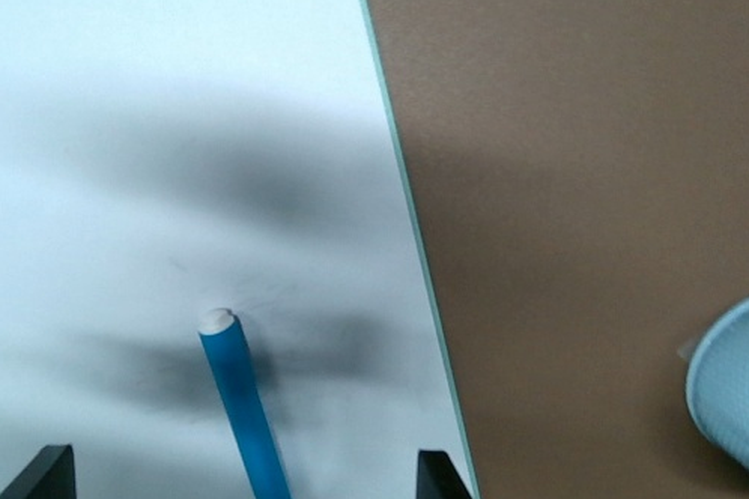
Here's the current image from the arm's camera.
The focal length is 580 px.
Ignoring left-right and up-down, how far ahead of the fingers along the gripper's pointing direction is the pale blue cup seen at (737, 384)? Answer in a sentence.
In the pointing direction, the distance still to close between the jaws and the pale blue cup seen at (737, 384) is 58 mm.
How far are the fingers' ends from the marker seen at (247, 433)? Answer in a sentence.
Right now, the marker seen at (247, 433) is 84 mm from the gripper tips.
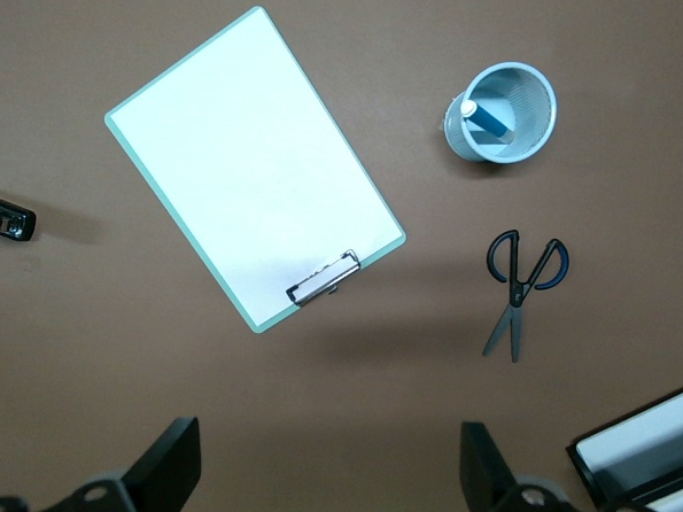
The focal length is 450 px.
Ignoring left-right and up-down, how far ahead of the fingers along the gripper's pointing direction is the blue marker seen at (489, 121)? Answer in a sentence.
In the pointing direction, the distance still to close between the jaws and the blue marker seen at (489, 121) is 299 mm.
